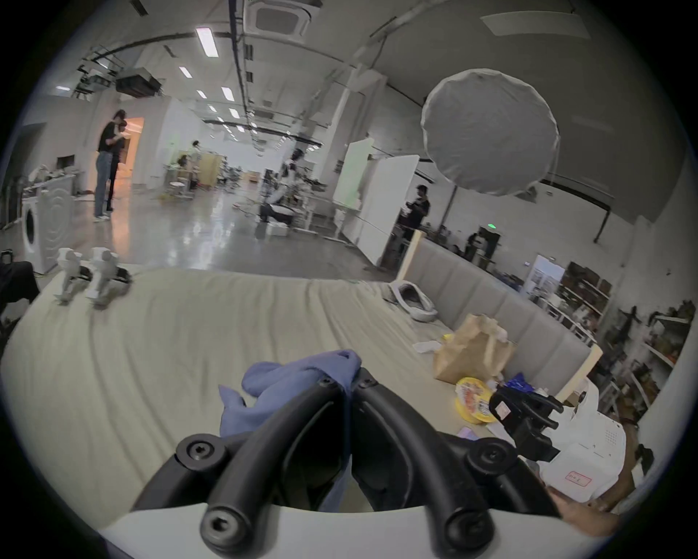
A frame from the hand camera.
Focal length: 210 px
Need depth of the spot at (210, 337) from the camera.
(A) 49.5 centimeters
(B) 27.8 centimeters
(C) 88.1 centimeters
(A) 49.5 centimeters
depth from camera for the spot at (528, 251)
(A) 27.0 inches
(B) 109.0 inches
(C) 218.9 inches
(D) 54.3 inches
(C) 218.9 inches
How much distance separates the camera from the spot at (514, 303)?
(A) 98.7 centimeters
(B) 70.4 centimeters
(B) 70.4 centimeters
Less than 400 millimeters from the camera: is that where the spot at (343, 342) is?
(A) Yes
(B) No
(B) No
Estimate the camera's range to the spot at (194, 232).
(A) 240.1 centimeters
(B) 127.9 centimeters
(A) 240.1 centimeters
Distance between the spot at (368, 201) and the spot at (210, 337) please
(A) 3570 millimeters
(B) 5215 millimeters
(A) 3570 millimeters
